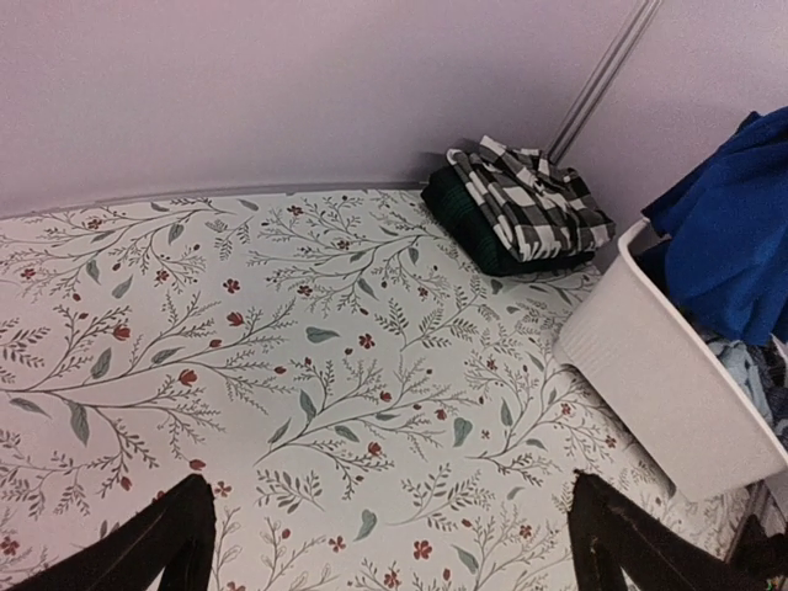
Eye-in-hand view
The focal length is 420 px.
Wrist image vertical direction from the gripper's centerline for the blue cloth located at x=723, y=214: up
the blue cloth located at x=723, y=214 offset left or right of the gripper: right by 32.0 centimetres
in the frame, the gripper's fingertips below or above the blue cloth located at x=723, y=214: below
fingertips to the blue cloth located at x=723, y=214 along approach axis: 25.3 centimetres
